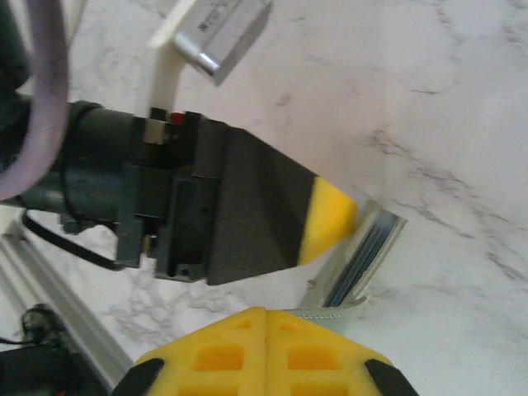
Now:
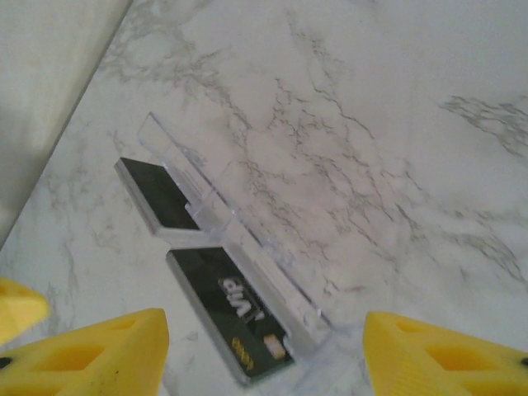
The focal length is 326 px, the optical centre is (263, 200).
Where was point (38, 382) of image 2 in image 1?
on the gripper
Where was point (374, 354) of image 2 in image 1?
on the gripper
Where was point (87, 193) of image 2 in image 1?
[118, 64]
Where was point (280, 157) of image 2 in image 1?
out of view
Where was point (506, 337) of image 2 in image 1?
out of view
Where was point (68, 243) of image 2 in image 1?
hidden
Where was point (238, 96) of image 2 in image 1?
out of view
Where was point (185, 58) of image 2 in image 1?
out of view
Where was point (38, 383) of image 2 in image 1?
on the gripper
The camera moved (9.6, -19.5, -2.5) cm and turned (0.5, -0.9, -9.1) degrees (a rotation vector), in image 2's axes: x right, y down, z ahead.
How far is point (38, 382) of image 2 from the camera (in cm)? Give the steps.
Same point in image 1: it moves with the camera, so can't triangulate
Depth by eye ≈ 5.8 cm
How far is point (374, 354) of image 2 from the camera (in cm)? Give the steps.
Same point in image 1: it moves with the camera, so can't triangulate
Depth by eye ≈ 8.5 cm
